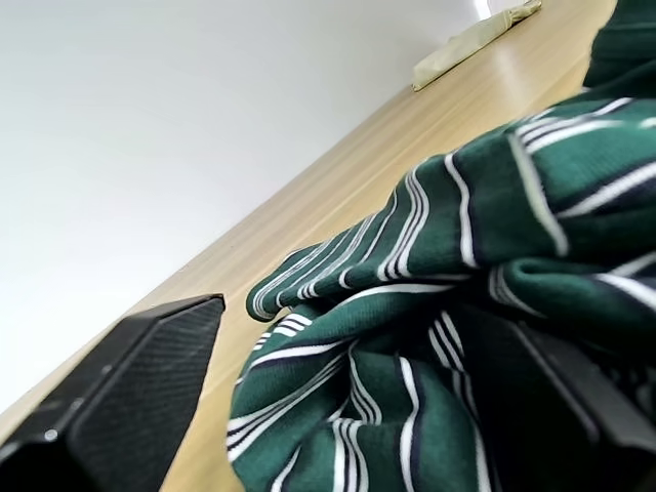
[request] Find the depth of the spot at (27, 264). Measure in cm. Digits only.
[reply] 46.2
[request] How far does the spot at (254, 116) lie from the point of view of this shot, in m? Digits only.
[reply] 0.571
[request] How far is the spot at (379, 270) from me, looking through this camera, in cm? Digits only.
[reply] 8.7
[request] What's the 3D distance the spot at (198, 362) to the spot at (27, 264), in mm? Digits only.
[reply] 569
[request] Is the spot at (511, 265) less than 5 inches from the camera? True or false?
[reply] True.
